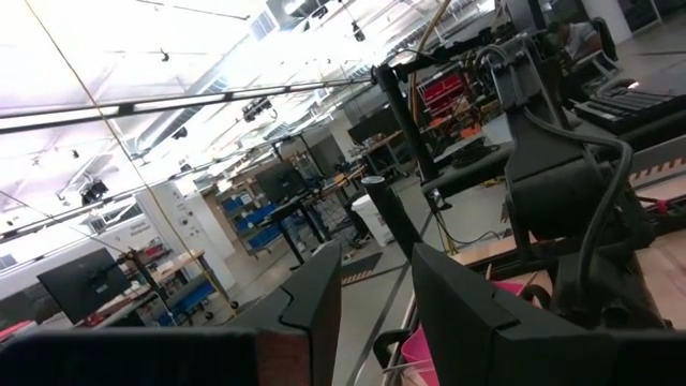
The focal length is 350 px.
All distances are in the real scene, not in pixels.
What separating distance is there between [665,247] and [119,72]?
181.66 inches

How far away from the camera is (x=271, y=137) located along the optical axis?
5762 mm

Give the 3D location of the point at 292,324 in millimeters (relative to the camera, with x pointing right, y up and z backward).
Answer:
(-9, -22, -59)

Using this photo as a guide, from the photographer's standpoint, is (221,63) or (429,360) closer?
(429,360)

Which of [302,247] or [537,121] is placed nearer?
[537,121]

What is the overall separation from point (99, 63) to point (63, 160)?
1.815 m

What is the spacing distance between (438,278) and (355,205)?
153.12 inches

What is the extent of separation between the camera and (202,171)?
568.9cm

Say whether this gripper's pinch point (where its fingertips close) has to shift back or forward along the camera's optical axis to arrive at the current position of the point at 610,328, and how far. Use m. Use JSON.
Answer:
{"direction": "forward", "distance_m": 0.086}

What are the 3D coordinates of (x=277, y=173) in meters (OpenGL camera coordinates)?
(-0.917, 0.305, -4.624)

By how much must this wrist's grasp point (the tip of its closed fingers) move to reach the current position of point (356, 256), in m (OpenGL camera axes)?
(0.115, -0.718, -4.117)

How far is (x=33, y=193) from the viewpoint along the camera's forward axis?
4613 millimetres

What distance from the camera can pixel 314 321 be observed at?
61 mm

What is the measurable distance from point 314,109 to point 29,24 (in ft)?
11.538

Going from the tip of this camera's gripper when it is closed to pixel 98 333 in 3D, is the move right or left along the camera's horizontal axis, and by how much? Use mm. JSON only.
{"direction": "left", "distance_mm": 35}

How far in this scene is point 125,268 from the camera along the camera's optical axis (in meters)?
3.170

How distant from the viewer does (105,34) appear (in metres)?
3.294

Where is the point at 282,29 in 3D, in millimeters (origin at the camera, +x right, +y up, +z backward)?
(-747, 1955, -4054)

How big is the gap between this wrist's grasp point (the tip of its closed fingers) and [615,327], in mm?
174

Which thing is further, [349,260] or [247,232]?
[247,232]

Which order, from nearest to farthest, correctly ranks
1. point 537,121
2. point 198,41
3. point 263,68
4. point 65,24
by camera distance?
1. point 537,121
2. point 65,24
3. point 198,41
4. point 263,68

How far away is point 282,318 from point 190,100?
15.295 feet

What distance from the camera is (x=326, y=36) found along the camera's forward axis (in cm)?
525.7

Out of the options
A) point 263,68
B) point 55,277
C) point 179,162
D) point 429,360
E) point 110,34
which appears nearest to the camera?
point 429,360

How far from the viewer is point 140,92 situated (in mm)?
4217

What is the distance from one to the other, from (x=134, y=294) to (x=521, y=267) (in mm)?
3477

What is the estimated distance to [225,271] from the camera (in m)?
5.424
